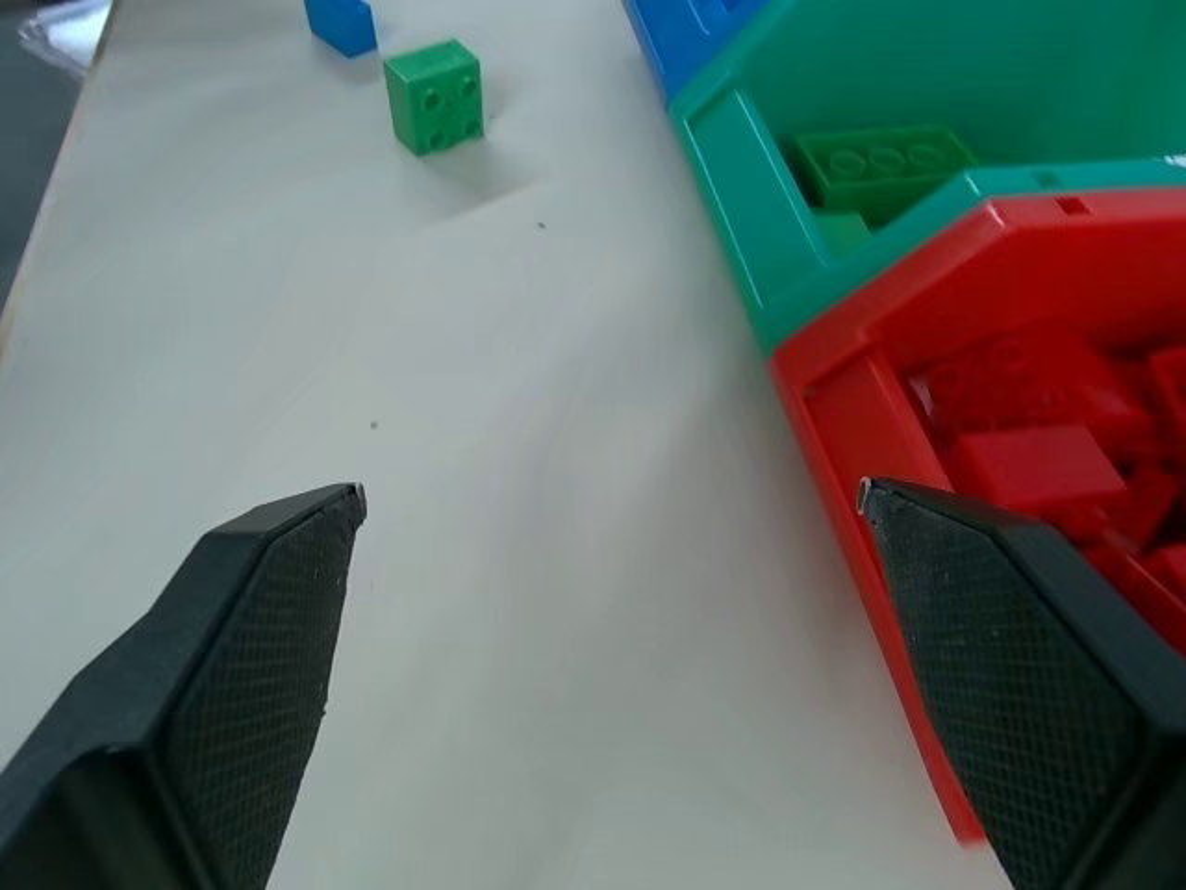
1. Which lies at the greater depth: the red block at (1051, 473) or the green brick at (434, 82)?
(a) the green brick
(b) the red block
a
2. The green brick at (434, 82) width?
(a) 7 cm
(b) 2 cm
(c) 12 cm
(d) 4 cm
d
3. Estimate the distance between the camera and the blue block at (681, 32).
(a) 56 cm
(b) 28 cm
b
